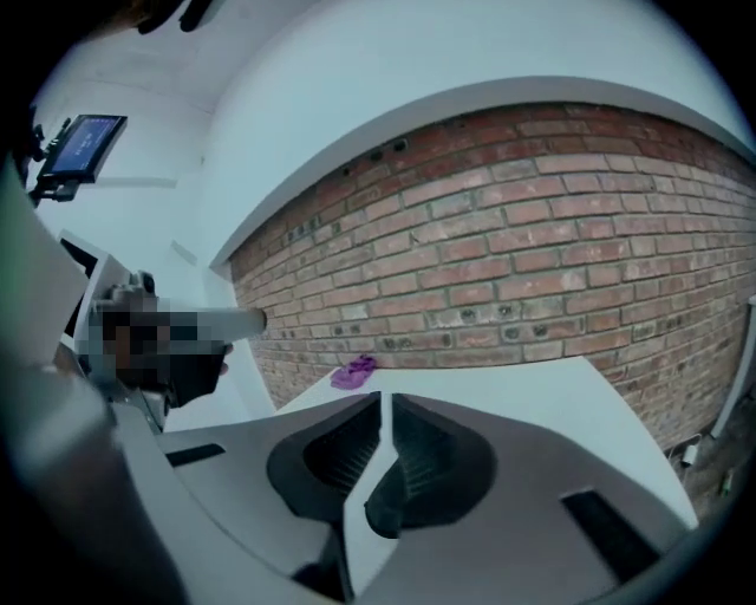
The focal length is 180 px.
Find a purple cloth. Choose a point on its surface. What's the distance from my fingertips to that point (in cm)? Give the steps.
Where the fingertips would meet: pixel (371, 390), depth ≈ 10.7 cm
Purple cloth: pixel (352, 375), depth ≈ 52.5 cm
Forward = object depth − fingertip depth = 52.5 − 10.7 = 41.8 cm
Right of the fingertips ≈ -8.6 cm
Down from the fingertips ≈ 15.7 cm
Distance = √(forward² + right² + down²) = √(41.8² + (-8.6)² + 15.7²) = 45.5 cm
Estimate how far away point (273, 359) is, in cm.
92.3
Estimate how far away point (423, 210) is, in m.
0.431
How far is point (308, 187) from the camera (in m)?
0.571
